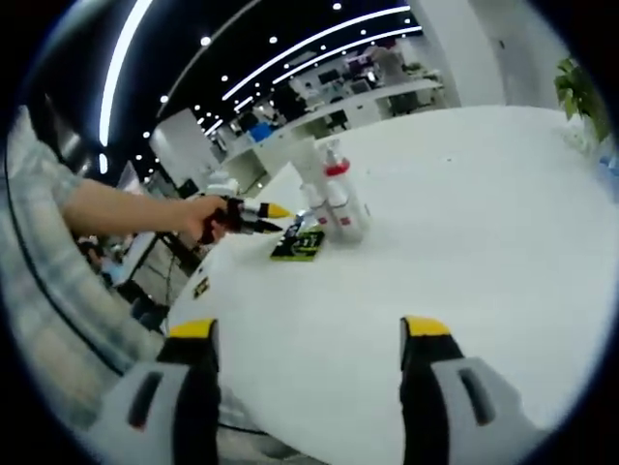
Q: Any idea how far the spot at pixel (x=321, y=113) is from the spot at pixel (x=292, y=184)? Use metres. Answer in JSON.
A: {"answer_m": 2.196}
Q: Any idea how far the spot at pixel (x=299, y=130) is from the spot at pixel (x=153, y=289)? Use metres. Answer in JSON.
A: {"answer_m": 2.686}
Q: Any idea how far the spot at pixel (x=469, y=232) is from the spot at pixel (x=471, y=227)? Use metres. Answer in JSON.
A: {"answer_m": 0.012}
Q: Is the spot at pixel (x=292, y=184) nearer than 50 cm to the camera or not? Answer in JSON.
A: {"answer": false}
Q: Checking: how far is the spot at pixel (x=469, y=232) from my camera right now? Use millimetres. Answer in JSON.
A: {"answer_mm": 239}
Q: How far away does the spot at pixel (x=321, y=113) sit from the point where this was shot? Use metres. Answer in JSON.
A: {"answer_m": 2.391}
